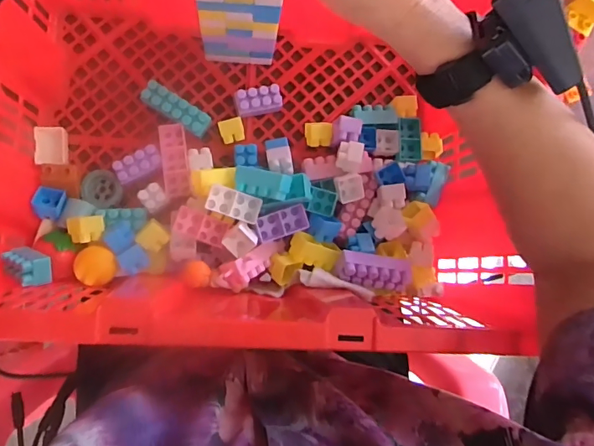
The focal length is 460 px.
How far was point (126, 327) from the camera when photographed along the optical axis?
0.995 ft

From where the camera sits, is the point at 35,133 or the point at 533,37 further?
the point at 35,133

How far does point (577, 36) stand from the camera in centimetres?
44.7

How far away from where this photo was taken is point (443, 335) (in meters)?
0.331

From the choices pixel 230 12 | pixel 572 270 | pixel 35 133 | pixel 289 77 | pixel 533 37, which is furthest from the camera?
pixel 289 77

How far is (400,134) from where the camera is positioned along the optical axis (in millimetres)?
487

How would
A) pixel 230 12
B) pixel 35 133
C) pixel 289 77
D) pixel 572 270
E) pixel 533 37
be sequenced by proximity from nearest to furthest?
pixel 533 37 → pixel 572 270 → pixel 230 12 → pixel 35 133 → pixel 289 77

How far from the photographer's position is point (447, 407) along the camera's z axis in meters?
0.315

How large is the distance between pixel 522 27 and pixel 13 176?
412mm

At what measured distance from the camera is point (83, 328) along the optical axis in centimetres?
31.5

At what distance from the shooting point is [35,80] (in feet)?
1.482

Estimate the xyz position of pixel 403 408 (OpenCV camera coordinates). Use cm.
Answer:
(7.7, 13.4, 33.8)

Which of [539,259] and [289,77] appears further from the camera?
[289,77]

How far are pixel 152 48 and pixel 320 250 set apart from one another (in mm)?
273

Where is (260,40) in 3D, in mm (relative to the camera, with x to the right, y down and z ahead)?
(-36, -175, 445)

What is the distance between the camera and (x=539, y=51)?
0.267 m

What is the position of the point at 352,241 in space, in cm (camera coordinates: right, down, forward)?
(5.3, 1.8, 45.2)

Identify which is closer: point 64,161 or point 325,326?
point 325,326

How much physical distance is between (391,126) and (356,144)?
66 mm

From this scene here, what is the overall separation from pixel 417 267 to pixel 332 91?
0.206 meters

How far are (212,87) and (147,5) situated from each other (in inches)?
4.14

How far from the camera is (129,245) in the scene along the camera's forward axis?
0.420 metres

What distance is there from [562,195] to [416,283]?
188 mm
